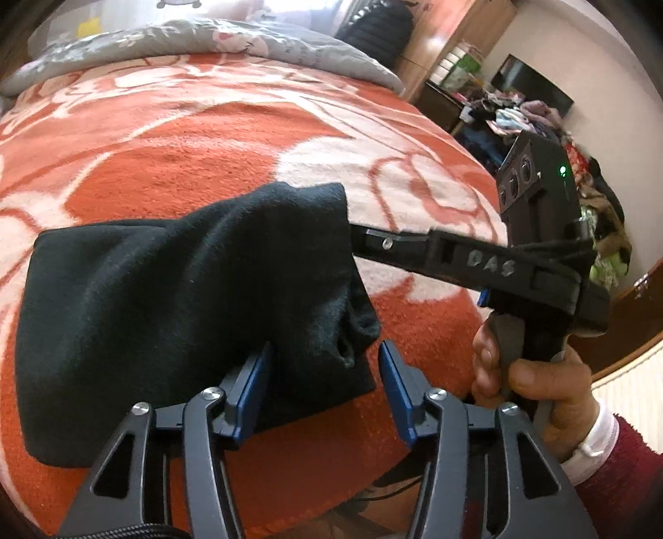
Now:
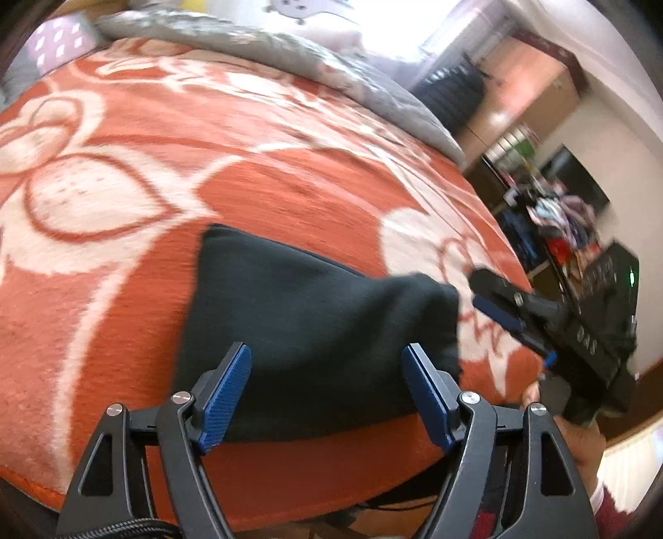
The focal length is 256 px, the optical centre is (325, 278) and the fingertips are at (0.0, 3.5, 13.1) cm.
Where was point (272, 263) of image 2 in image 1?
[78, 250]
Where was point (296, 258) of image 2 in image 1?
[100, 235]
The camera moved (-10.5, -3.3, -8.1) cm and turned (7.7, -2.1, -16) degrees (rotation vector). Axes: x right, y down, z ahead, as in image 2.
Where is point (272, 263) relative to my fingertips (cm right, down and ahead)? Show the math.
Same point in image 1: (78, 250)
Lens distortion: too large to triangulate
Depth ~ 18.4 cm
Right of the camera = (x - centre x) * depth / focal length = (272 - 325) * 18.4 / 256 = -3.8 cm
Down from the camera = (y - centre y) * depth / focal length = (263 - 278) * 18.4 / 256 = -1.1 cm
Offset = (right, down, depth) - fingertips = (-3.8, -1.1, 18.4) - (0.0, 3.5, 13.1) = (-3.8, -4.6, 5.3) cm
If I closed now, would that point be between the fingertips? no
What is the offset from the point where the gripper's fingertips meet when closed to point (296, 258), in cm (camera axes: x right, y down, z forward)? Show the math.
Same point in image 1: (100, 235)
Lens distortion: too large to triangulate
Depth ~ 19.5 cm
Right of the camera = (x - centre x) * depth / focal length = (296 - 325) * 19.5 / 256 = -2.2 cm
Down from the camera = (y - centre y) * depth / focal length = (258 - 278) * 19.5 / 256 = -1.5 cm
Offset = (right, down, depth) - fingertips = (-2.2, -1.5, 19.5) - (0.0, 3.5, 13.1) = (-2.2, -5.0, 6.4) cm
If I closed now, would that point be between the fingertips? no
